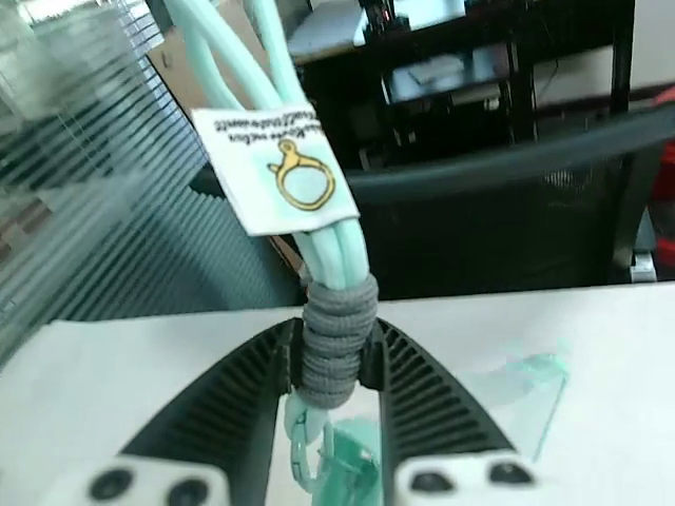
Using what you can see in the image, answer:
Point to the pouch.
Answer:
(348, 464)

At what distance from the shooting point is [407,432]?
0.09 metres

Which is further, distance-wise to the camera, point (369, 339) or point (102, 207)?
point (102, 207)

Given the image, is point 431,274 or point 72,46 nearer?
point 431,274

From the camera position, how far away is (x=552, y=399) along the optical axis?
1.408ft

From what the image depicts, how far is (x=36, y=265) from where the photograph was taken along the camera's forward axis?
30.40 inches

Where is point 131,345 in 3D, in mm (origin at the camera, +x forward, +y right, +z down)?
(657, -298, 127)

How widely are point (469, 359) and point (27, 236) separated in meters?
0.71

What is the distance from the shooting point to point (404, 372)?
0.11 metres

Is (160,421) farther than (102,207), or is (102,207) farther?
(102,207)

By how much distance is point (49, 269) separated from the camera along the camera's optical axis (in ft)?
2.59

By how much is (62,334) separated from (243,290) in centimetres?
59.9

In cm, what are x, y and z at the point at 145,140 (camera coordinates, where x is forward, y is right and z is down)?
(101.8, -43.2, -24.0)

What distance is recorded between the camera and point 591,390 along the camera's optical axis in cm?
42.5

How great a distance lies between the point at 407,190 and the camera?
43.3cm

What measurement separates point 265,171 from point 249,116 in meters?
0.01

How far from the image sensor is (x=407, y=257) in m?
0.59

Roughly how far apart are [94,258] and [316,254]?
882 millimetres

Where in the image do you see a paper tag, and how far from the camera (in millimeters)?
(280, 170), 112 millimeters
